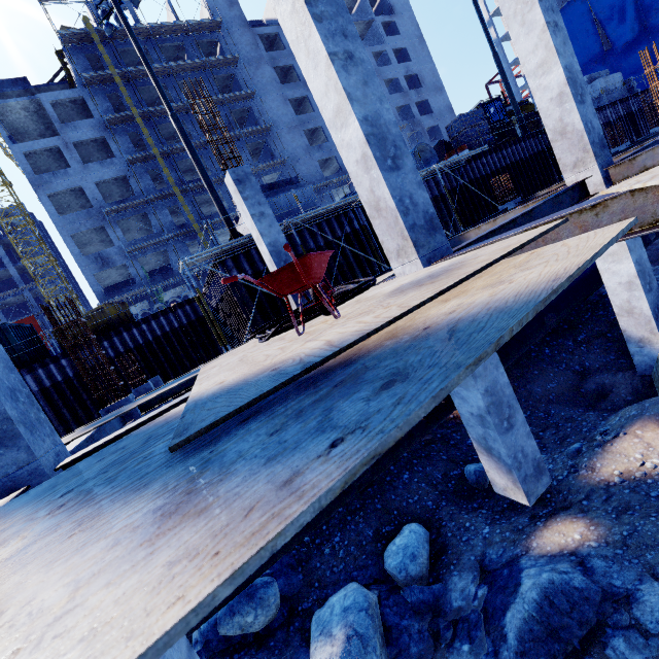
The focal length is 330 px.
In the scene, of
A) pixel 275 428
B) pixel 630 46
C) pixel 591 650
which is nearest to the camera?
pixel 275 428

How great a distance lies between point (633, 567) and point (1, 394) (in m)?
6.58

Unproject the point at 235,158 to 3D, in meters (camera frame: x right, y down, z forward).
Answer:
(-2.46, -4.48, 8.62)

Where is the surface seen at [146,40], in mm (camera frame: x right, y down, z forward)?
(-19033, -30077, 34312)

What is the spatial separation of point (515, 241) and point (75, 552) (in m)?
2.41

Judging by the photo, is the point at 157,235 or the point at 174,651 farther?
the point at 157,235

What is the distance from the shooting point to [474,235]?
31.5 feet

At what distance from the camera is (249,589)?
536cm

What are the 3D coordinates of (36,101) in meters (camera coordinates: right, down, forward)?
(-27.21, -21.19, 30.61)

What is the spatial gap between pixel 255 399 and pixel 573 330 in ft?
36.7

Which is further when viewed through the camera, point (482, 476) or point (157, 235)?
point (157, 235)

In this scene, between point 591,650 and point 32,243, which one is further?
point 32,243

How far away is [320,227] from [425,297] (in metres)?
13.6

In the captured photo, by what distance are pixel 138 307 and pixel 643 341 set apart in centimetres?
4067

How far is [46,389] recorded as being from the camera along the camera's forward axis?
16.5 metres

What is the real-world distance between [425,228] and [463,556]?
513 centimetres

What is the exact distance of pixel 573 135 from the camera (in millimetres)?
6484

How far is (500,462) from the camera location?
195 inches

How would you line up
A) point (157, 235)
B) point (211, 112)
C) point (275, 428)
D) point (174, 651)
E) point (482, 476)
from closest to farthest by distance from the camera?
point (275, 428)
point (174, 651)
point (482, 476)
point (211, 112)
point (157, 235)

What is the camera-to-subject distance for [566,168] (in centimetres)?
681

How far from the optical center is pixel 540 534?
16.0ft

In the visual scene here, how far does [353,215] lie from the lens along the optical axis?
15.2 metres

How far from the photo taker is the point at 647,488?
4.69 m
